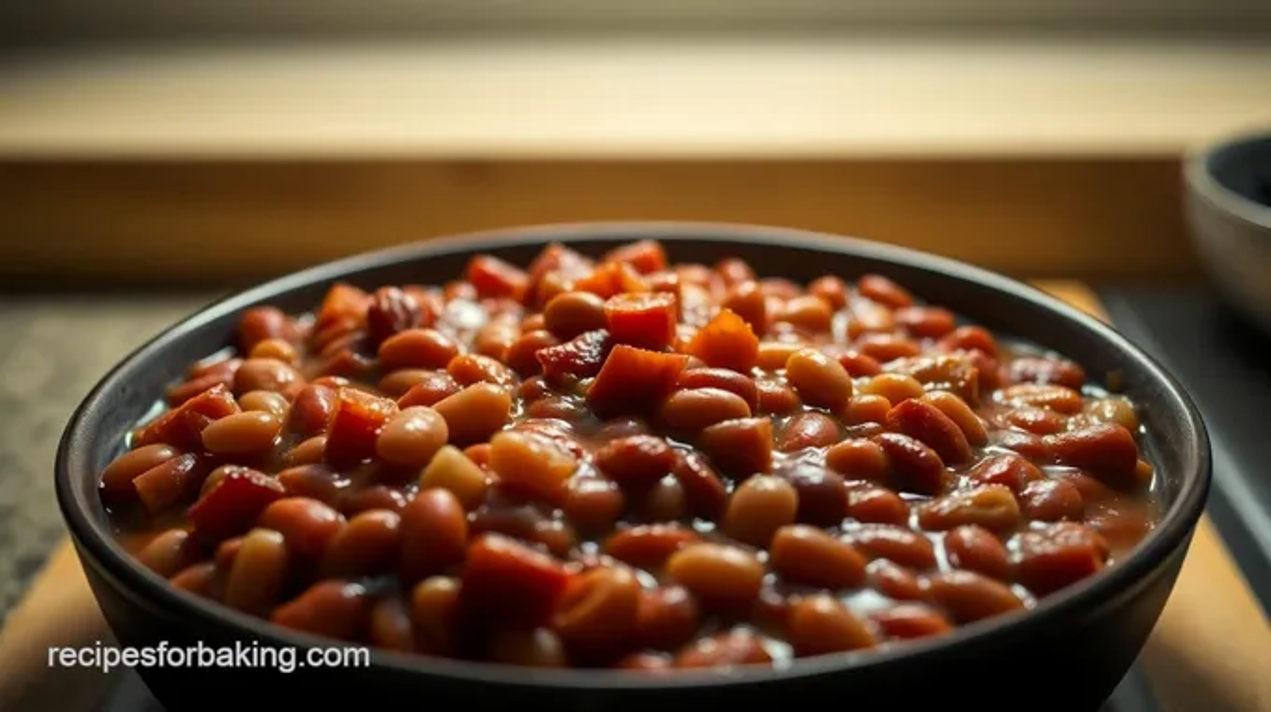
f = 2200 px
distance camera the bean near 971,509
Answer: 13.7 inches
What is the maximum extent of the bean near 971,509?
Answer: 0.6 inches
